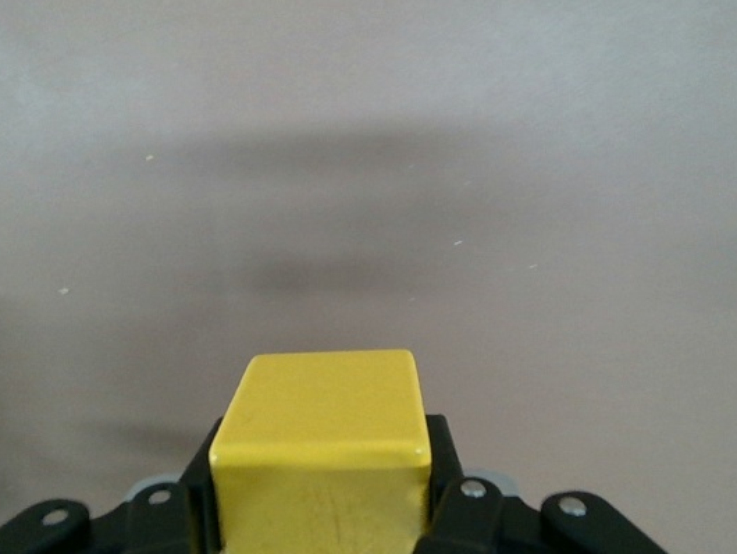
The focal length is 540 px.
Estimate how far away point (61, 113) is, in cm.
44.2
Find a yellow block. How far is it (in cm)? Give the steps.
Location: (321, 451)
Edges: (210, 463), (430, 463)
Size in pixels = 430 - 210 = 220 px
Real size ≈ 5.1 cm
Distance from the camera = focal length * real size / size in pixels = 540 * 5.1 / 220 = 12.5 cm
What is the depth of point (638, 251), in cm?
39.5
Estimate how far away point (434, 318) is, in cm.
43.3
